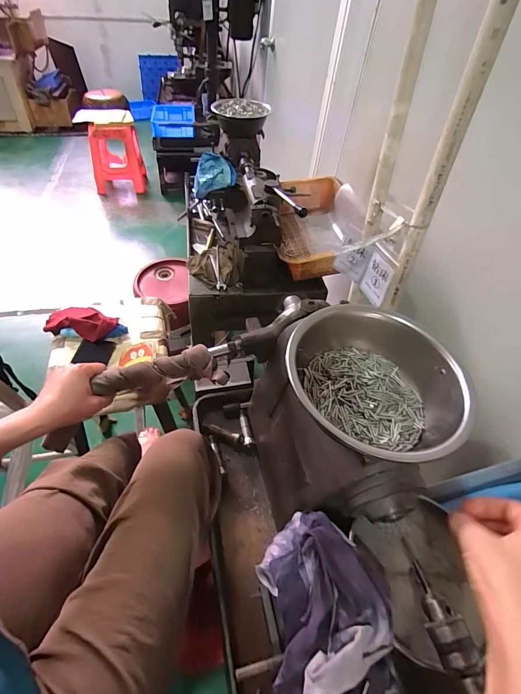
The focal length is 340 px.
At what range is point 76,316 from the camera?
0.762 m

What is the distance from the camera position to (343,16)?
1674 millimetres

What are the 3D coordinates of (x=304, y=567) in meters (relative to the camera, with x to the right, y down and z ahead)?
(0.039, 0.203, 0.357)

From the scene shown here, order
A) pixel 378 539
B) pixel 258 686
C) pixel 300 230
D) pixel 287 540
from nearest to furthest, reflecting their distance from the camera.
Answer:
pixel 287 540 < pixel 378 539 < pixel 258 686 < pixel 300 230

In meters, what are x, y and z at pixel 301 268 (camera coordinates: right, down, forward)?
(0.106, -0.220, 0.908)

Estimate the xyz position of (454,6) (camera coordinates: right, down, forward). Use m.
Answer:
(0.388, -0.689, 0.644)

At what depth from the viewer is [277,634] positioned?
14.49 inches

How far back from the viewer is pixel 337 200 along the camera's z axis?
3.692ft

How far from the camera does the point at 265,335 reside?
51.4 centimetres

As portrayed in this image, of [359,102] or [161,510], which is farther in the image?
[359,102]

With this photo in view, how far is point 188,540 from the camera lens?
43.4 centimetres

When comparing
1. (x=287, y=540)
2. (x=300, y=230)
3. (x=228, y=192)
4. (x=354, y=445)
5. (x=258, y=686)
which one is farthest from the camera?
(x=300, y=230)

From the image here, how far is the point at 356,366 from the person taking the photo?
1.423 feet

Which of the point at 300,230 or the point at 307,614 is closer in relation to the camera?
the point at 307,614

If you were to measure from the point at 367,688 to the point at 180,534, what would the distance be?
0.222 m

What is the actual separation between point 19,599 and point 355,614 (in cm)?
35.6

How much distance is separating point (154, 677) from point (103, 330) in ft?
1.964

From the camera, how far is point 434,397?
40.2 cm

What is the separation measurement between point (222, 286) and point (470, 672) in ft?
2.489

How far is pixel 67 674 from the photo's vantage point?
33.8 cm

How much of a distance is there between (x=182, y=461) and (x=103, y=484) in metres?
0.200

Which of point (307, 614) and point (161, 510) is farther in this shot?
point (161, 510)

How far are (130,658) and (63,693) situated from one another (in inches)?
2.24
